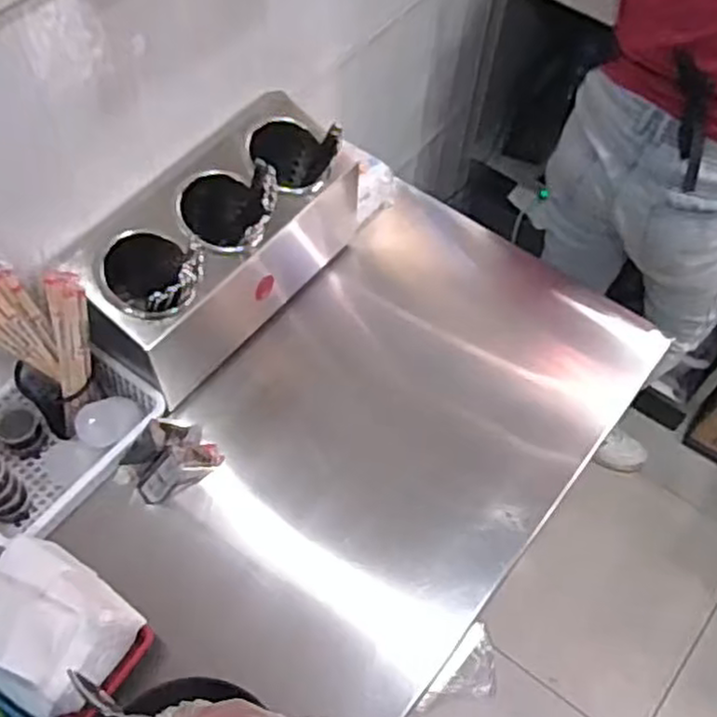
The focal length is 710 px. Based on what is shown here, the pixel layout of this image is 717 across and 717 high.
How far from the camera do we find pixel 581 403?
142.0cm

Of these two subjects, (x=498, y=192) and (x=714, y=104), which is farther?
(x=498, y=192)

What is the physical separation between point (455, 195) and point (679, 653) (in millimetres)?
1184

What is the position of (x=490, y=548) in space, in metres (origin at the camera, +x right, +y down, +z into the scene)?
(0.158, 0.232, 0.828)

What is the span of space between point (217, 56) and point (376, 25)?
35.8 cm

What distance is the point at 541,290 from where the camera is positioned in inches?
56.22

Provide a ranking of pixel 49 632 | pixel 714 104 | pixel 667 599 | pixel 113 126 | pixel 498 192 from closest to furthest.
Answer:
pixel 49 632
pixel 113 126
pixel 714 104
pixel 667 599
pixel 498 192

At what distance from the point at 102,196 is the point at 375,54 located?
556mm

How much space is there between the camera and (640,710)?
1.48m

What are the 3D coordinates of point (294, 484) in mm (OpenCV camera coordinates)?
(-82, 167, 900)

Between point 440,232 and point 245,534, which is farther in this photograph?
point 440,232

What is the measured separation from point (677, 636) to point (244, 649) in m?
1.21

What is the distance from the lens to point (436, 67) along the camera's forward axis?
1400mm

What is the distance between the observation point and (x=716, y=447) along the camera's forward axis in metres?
1.76

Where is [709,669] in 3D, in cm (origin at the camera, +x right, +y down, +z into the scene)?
(79.7, 70.9, 152.1)

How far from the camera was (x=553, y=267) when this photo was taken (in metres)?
1.42

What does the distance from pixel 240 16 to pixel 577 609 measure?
1.30 m

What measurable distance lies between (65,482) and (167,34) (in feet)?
1.65

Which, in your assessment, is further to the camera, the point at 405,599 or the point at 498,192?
the point at 498,192

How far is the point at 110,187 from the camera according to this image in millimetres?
828

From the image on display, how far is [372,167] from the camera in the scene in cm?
107.9

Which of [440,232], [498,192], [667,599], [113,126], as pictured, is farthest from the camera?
[498,192]

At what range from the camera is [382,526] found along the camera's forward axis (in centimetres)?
86.4
